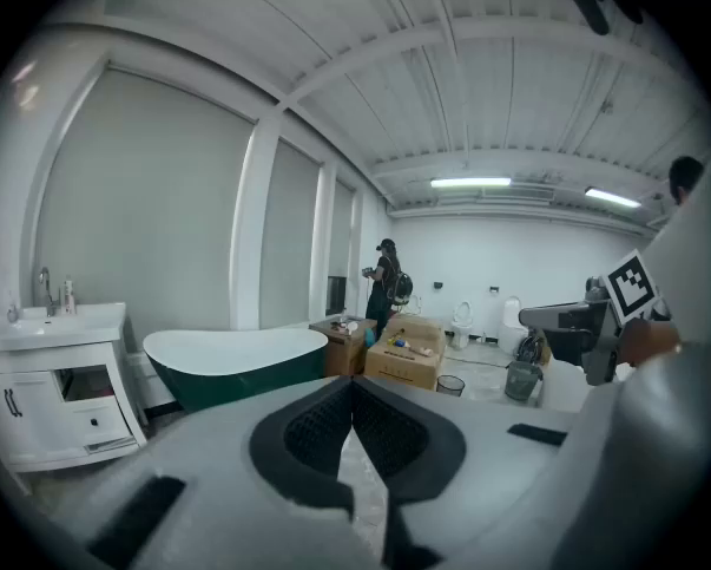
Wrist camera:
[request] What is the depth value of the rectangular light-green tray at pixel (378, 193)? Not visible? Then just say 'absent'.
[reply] absent
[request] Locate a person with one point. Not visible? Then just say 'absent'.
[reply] (384, 286)
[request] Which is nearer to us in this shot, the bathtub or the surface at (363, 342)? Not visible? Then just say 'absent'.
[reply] The closer one is the bathtub.
